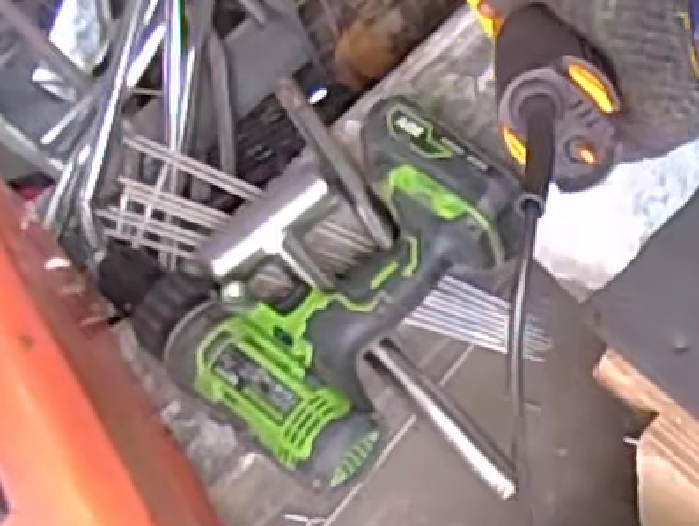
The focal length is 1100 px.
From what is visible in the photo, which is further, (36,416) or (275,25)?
(275,25)

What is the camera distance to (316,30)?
892 mm

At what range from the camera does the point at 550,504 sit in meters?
0.76

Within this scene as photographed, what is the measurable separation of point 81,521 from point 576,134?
0.28 metres

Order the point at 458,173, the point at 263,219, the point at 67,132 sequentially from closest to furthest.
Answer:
the point at 458,173 < the point at 263,219 < the point at 67,132

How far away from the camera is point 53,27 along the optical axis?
54.48 inches

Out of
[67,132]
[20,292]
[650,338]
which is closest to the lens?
[650,338]

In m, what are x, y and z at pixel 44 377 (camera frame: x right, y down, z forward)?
(-0.145, 0.056, 0.548)

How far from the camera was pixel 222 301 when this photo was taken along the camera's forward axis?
0.71 metres

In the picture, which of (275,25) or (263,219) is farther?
(275,25)

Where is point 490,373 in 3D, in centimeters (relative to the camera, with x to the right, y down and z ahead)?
(10.1, 8.0, 78.3)

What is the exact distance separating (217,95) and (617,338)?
66.2 cm

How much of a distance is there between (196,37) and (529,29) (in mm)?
600

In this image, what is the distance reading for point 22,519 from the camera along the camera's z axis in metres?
0.51

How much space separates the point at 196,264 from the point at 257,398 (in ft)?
0.47

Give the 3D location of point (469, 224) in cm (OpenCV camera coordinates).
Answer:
(7.4, -2.4, 68.1)

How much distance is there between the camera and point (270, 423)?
66.2cm

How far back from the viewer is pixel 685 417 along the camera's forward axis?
1.628ft

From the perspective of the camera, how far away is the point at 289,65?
1110 mm

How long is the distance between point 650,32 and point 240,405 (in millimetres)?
333

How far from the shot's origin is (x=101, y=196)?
1046mm

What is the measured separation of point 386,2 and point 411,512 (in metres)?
0.41

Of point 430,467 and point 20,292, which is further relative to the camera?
point 430,467
